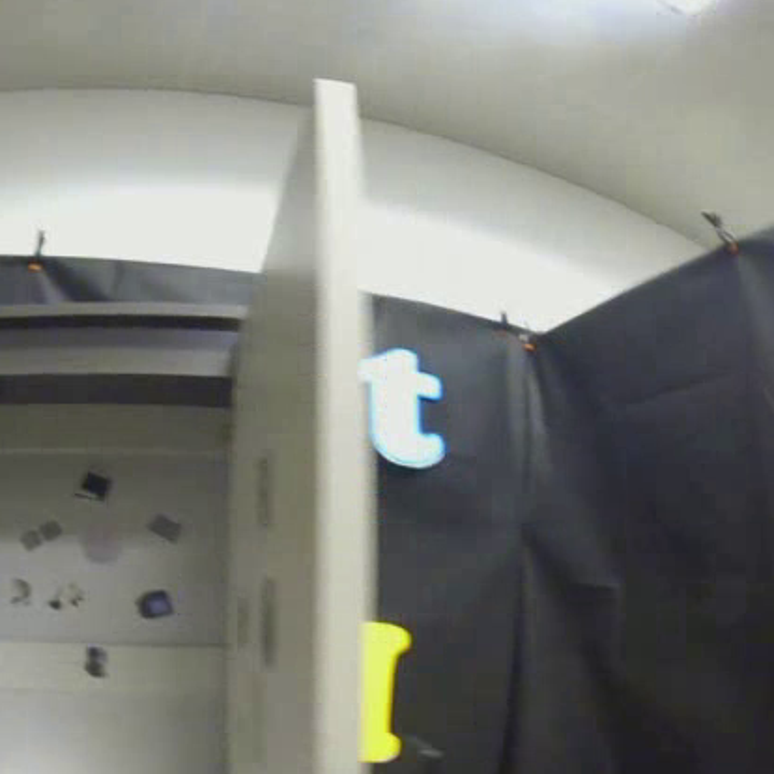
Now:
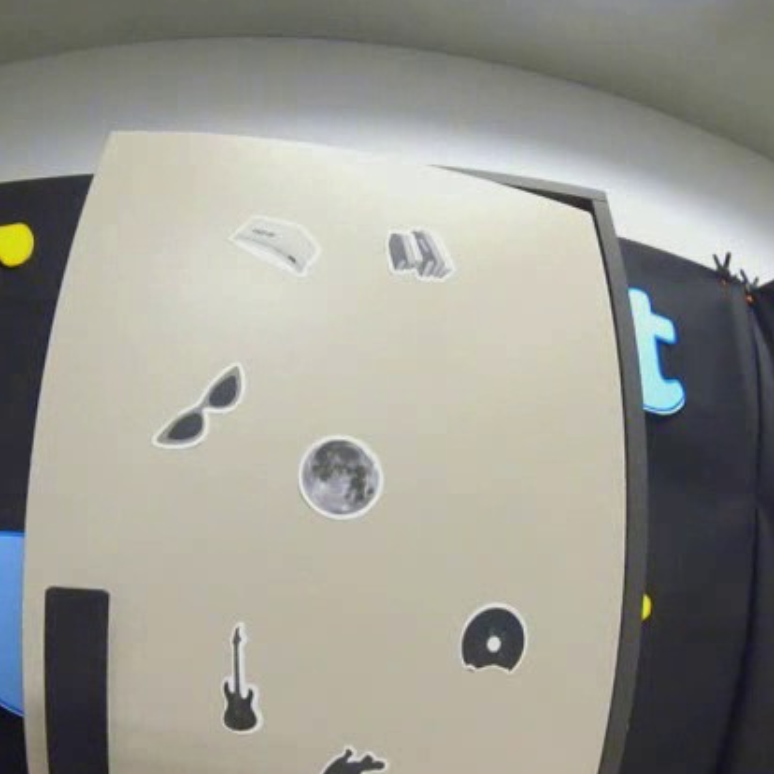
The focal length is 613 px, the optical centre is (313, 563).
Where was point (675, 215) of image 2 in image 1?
[482, 265]
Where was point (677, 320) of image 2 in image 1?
[445, 375]
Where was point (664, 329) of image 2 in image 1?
[428, 386]
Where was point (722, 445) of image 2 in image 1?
[487, 489]
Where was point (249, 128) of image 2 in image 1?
[68, 198]
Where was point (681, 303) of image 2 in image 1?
[452, 358]
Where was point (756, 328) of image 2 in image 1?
[531, 375]
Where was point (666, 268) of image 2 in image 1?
[442, 324]
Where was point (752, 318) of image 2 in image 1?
[528, 366]
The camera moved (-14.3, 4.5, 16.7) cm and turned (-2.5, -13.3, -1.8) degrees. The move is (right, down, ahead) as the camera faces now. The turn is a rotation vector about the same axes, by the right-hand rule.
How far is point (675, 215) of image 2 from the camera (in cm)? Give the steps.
In image 1: (482, 265)
Lens distortion: too large to triangulate
Estimated depth: about 108.5 cm
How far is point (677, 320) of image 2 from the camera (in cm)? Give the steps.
In image 1: (445, 375)
Lens distortion: too large to triangulate
Estimated depth: about 101.9 cm
